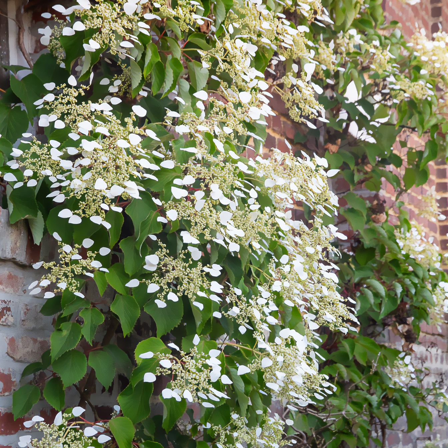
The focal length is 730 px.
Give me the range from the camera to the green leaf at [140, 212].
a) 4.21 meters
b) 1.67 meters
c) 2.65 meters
b) 1.67 meters
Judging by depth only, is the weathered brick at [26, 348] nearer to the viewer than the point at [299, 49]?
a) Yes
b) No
a) Yes
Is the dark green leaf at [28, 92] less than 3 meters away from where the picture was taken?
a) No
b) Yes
b) Yes
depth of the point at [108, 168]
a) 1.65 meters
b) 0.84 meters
a) 1.65 meters
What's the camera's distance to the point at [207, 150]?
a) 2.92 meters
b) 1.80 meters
b) 1.80 meters
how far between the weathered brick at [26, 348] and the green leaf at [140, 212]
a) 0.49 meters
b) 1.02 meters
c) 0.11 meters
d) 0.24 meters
a) 0.49 meters
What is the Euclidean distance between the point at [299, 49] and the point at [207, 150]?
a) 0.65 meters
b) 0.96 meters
a) 0.65 meters
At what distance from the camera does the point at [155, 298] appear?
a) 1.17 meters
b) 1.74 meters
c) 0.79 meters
b) 1.74 meters
